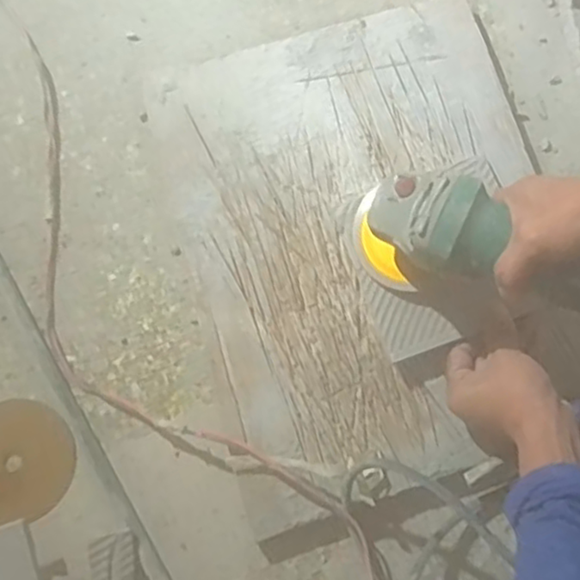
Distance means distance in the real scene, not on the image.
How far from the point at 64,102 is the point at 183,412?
32.7 centimetres

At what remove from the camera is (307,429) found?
0.57 m

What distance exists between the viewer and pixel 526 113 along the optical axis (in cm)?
63.1

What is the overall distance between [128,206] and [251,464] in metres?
0.27

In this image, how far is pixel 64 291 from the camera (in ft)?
2.06

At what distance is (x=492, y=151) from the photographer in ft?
1.97

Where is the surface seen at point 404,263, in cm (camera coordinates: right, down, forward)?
(9.8, -2.3, 56.2)

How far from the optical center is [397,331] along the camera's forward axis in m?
0.56

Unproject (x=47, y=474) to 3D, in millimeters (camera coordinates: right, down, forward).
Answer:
(-207, 156, 597)

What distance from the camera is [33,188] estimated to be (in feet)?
2.12

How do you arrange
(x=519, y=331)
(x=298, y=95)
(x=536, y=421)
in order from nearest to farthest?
(x=536, y=421) < (x=519, y=331) < (x=298, y=95)

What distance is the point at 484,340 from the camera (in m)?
0.56

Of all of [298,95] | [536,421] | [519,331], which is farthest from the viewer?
[298,95]

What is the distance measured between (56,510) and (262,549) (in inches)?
7.00

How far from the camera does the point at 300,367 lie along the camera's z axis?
58.3 centimetres

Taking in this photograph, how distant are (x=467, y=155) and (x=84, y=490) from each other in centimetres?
45.0

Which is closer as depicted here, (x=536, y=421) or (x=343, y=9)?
(x=536, y=421)

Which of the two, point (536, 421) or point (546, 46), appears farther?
point (546, 46)

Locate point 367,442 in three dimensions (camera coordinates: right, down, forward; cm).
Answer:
(6.6, 12.8, 57.0)

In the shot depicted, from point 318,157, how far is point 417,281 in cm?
15.2

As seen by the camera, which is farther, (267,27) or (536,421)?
(267,27)

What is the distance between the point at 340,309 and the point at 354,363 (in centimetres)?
4.9

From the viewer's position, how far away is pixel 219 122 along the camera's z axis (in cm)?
62.0
